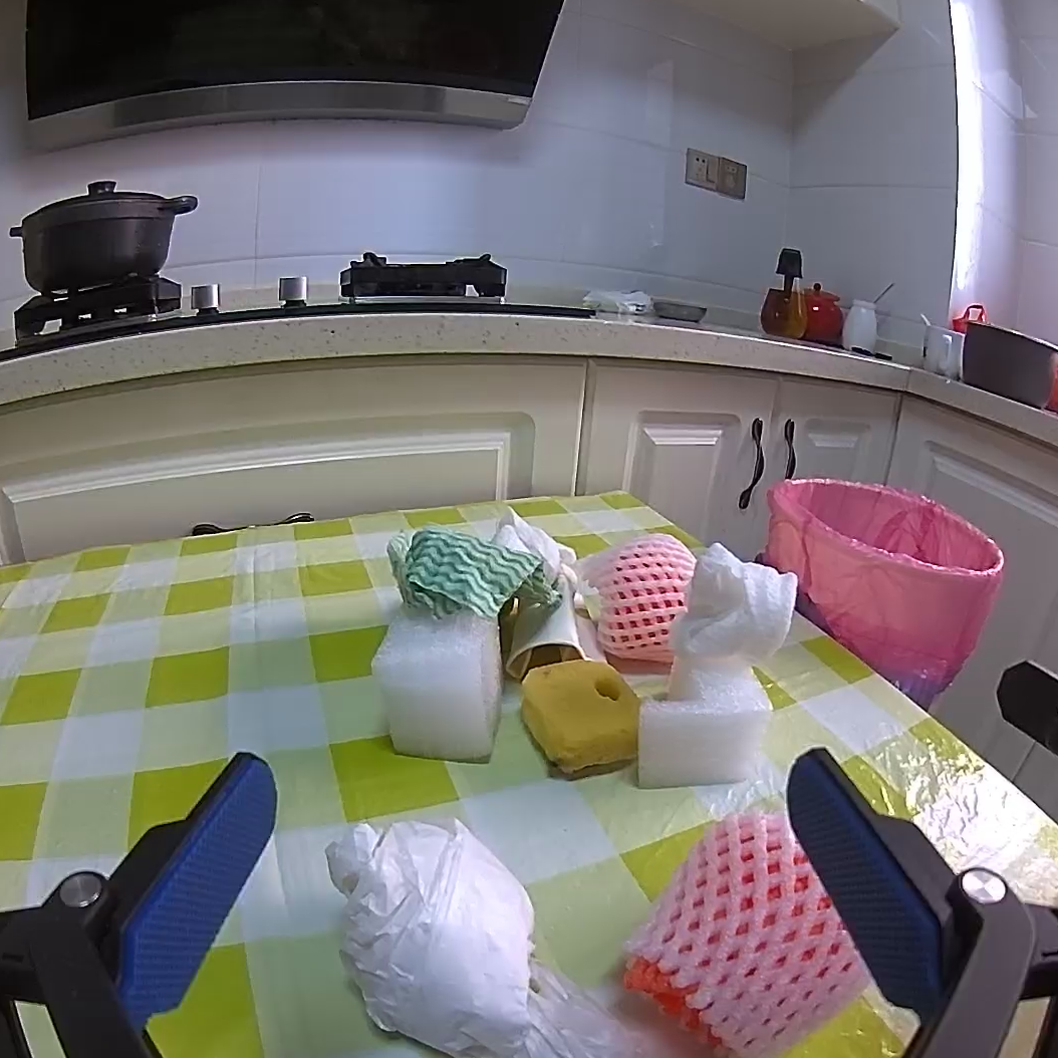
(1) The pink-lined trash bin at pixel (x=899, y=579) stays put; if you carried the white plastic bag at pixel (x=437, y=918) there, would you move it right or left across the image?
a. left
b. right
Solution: b. right
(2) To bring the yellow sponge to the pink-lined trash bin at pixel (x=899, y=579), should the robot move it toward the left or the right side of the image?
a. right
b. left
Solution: a. right
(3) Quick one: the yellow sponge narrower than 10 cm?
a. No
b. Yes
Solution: b. Yes
